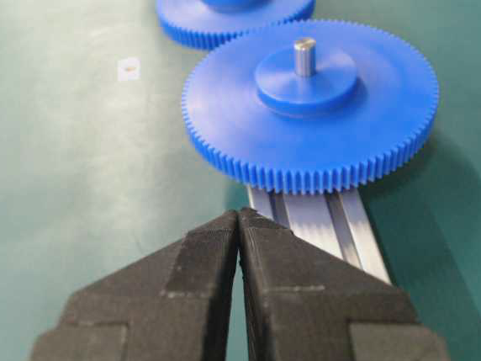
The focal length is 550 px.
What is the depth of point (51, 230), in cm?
34.3
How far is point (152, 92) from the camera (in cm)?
43.1
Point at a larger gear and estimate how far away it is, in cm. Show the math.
Pixel: (281, 130)
Endpoints: (182, 107), (436, 107)
Apparent size = 436 - 182 = 254 px
Physical size ≈ 14.4 cm
Distance from the camera = focal length × physical size / apparent size = 550 × 14.4 / 254 = 31.2 cm
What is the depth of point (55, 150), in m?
0.396
